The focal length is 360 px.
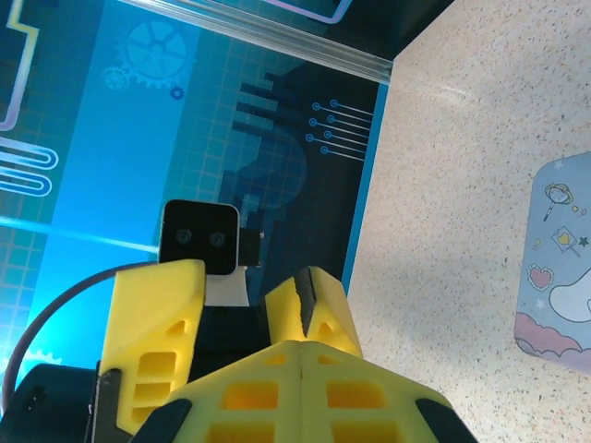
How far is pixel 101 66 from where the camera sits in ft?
2.366

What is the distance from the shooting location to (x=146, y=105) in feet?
2.423

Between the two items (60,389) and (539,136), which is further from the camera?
(539,136)

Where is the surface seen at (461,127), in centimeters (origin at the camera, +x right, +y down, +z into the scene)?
(21.9, -13.0, 47.9)

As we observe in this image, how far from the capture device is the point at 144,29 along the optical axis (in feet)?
2.428

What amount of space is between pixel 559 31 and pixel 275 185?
545 millimetres

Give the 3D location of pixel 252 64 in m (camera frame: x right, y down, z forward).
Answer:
(-0.097, -0.352, 0.785)

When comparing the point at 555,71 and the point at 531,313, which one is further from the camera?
the point at 555,71

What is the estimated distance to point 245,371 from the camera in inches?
2.90

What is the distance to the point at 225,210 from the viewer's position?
0.211m

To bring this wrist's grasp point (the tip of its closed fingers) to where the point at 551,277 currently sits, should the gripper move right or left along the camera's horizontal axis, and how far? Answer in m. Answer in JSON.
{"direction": "right", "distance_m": 0.157}

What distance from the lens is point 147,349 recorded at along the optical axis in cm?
10.3

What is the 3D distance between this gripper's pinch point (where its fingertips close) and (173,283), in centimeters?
4.3

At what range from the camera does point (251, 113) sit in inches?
30.86

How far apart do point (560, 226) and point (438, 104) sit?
37.9 centimetres

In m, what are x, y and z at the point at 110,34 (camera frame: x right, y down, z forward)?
(-0.378, -0.387, 0.726)

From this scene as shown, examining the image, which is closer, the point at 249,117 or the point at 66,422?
the point at 66,422

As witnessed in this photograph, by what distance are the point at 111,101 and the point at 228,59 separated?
25.6cm

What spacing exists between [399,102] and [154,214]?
0.534m

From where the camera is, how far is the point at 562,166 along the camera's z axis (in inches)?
9.09

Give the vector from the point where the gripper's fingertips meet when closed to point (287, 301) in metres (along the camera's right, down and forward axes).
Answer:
(-0.005, -0.005, 0.046)

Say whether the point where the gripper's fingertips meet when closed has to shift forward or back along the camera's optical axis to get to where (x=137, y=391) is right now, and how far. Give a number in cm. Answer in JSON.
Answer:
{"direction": "forward", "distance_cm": 1.7}

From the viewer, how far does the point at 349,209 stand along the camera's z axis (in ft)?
2.719

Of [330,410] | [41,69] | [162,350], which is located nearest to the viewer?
[330,410]

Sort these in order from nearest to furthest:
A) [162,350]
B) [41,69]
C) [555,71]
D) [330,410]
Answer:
[330,410] → [162,350] → [555,71] → [41,69]

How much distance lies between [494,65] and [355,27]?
370 millimetres

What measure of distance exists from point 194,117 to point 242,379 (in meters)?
0.762
